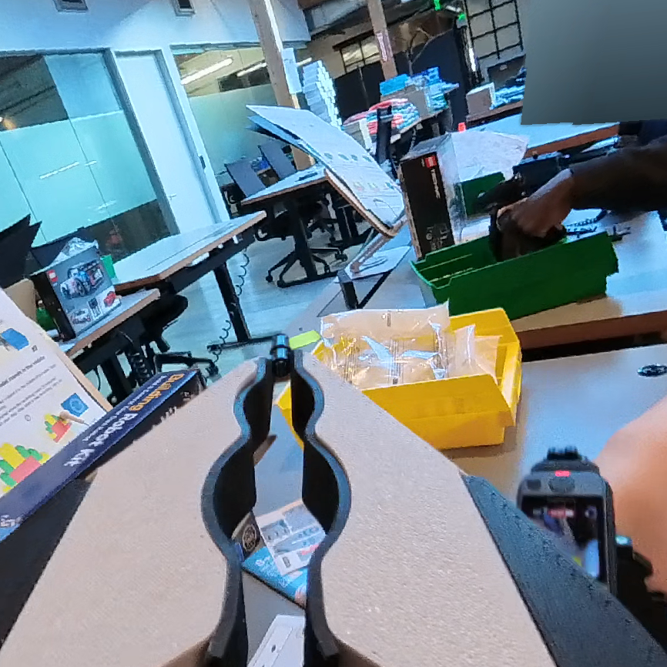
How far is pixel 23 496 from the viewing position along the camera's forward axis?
0.455m

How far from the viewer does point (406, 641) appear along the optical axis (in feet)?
0.221

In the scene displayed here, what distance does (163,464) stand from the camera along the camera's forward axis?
9.5cm

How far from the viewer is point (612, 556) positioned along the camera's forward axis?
0.280 meters

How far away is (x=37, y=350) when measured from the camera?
2.181 ft

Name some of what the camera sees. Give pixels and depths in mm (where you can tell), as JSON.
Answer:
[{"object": "small black pin", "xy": [277, 348]}, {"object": "green bin", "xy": [523, 275], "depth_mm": 1040}, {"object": "blue kit box", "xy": [106, 447]}]

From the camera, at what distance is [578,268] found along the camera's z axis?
3.423 feet

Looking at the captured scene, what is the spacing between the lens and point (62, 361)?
0.695m
